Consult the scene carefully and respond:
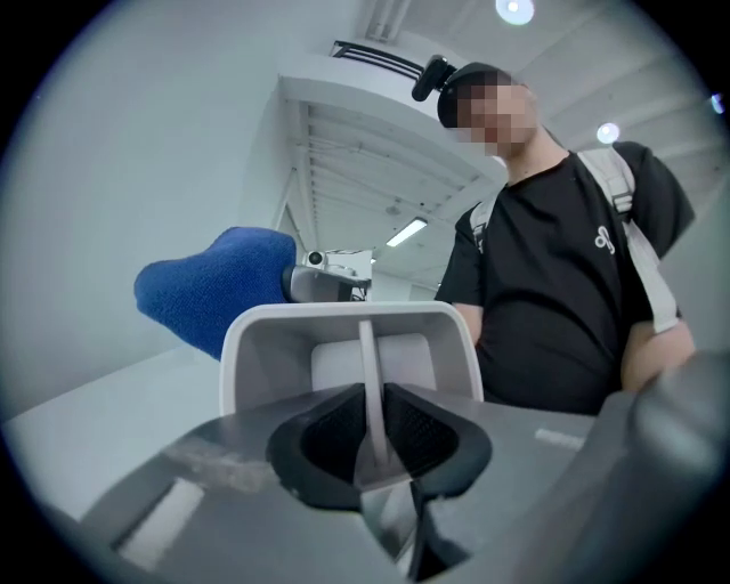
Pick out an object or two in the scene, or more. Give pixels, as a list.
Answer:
- box (341, 322)
- cloth (217, 285)

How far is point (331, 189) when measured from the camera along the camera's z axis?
218.6cm

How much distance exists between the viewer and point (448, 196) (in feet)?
6.088

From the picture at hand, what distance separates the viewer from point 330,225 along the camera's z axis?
331.9cm

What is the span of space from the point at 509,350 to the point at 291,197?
8.643ft

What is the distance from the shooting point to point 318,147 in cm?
144.3

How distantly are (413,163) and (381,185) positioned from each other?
53.3cm

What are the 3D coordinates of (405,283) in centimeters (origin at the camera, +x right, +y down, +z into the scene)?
(90.1, -37.6, 446.7)

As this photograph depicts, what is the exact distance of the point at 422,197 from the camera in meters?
2.011

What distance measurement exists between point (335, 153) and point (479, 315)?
6.840ft

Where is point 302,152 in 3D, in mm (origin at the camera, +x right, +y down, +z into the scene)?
(-661, -1411, 1316)

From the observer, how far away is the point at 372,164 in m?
1.626

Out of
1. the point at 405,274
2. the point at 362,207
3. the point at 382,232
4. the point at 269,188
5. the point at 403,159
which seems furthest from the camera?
the point at 405,274

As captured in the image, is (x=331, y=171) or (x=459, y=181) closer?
(x=459, y=181)

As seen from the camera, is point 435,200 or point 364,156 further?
point 435,200

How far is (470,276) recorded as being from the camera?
29.8cm

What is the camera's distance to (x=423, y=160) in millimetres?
1428

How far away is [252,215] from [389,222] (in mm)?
2214
